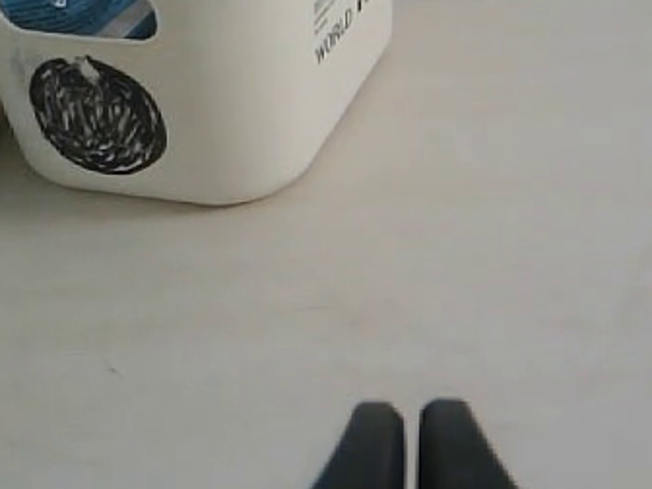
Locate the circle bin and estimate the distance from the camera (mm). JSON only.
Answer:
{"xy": [253, 78], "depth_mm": 434}

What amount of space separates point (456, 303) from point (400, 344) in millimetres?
34

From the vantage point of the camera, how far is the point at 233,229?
466 millimetres

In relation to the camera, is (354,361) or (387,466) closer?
(387,466)

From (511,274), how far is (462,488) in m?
0.332

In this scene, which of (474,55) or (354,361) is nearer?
(354,361)

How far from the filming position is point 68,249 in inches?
18.31

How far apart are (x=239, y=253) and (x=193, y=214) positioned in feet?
0.142

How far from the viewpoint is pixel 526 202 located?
460 millimetres

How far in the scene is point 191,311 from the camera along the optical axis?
420mm

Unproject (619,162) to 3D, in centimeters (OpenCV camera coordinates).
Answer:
(15.2, -4.3, 48.1)

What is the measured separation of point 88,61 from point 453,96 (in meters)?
0.213

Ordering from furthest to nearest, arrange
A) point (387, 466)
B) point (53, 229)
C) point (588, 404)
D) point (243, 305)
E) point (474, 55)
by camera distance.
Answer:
1. point (474, 55)
2. point (53, 229)
3. point (243, 305)
4. point (588, 404)
5. point (387, 466)

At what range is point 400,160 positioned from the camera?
0.502 metres

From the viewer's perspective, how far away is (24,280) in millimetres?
449

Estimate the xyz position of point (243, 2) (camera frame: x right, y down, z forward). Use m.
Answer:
(-0.035, -0.102, 0.408)

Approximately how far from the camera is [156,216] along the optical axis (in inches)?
18.93

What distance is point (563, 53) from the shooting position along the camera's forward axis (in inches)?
23.00
